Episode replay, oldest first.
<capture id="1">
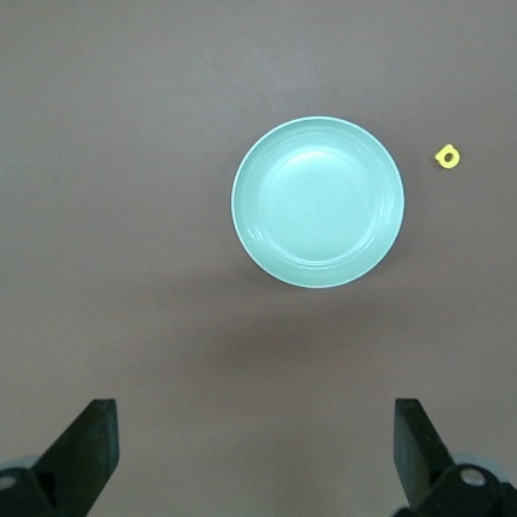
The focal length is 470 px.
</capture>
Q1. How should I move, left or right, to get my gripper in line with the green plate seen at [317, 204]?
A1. Right.

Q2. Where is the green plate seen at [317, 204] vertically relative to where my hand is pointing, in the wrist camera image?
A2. 6.0 centimetres up.

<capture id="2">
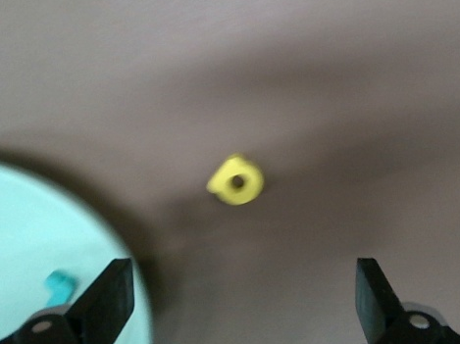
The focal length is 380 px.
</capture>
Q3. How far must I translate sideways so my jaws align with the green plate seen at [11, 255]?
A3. 14.1 centimetres left.

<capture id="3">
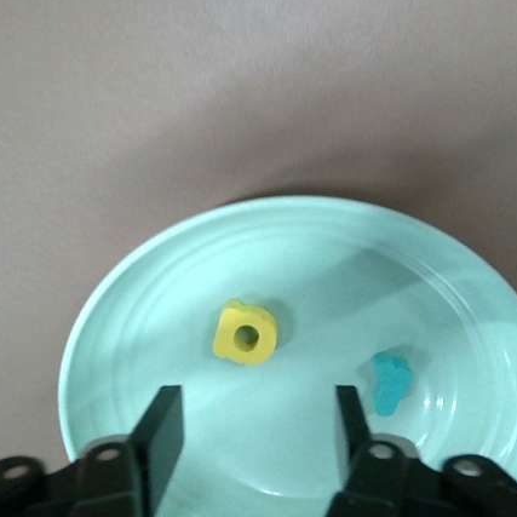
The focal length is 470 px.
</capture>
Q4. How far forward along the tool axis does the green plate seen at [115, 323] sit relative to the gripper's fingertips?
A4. 2.3 centimetres.

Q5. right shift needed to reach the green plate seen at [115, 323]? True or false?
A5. False.

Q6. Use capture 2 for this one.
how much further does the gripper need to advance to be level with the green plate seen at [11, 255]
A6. 5.4 centimetres.

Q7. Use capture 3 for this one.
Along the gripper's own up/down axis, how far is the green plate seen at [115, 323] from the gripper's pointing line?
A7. 2.4 centimetres up.

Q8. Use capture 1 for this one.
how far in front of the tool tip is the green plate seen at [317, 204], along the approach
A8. 39.9 centimetres.

